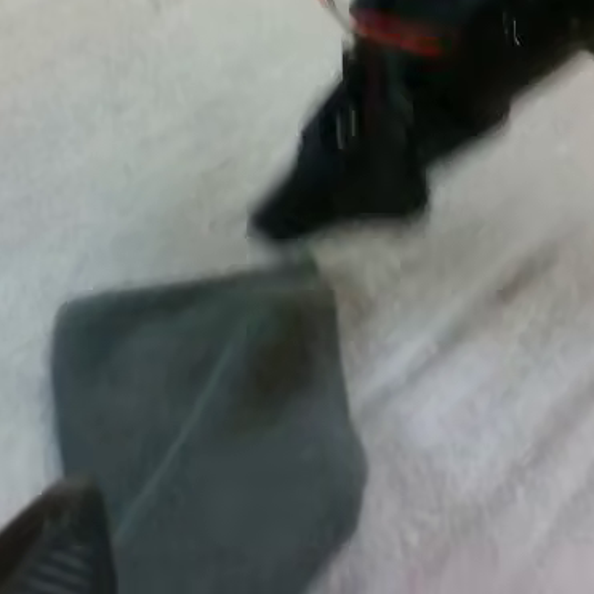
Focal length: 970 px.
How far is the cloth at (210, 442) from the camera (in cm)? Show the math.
True size: about 12.8 cm
Opposite edges: (64, 466), (350, 421)
Size in the image = sqrt((350 - 64)^2 + (466 - 421)^2) = 290 px
Distance = focal length * true size / size in the image = 970 * 12.8 / 290 = 42.8 cm
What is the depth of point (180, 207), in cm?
52.9
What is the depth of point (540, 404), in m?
0.464
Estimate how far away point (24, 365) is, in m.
0.458
